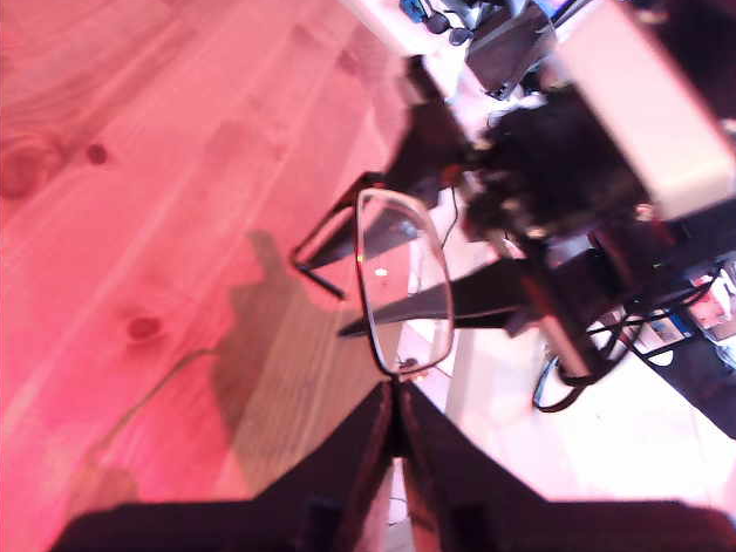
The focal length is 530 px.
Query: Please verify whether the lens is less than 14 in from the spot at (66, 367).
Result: yes
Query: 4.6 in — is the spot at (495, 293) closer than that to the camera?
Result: no
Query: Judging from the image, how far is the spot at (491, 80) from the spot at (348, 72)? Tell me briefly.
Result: roughly 96.6 in
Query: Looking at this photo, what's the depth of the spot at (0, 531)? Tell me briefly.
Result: Estimated at 7.7 in.
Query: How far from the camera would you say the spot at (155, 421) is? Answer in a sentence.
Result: Its depth is about 9.8 in.
